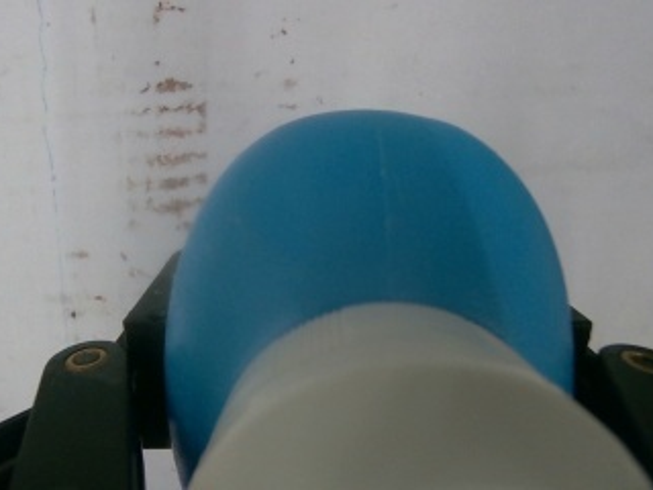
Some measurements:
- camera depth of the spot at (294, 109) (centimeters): 21.0
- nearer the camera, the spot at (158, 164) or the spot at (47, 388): spot at (47, 388)
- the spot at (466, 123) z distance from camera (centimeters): 21.6
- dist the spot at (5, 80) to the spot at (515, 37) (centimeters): 24.4
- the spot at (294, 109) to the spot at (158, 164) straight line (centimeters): 7.2
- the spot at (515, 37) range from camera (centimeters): 21.1
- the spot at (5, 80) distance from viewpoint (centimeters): 20.1
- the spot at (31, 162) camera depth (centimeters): 20.8
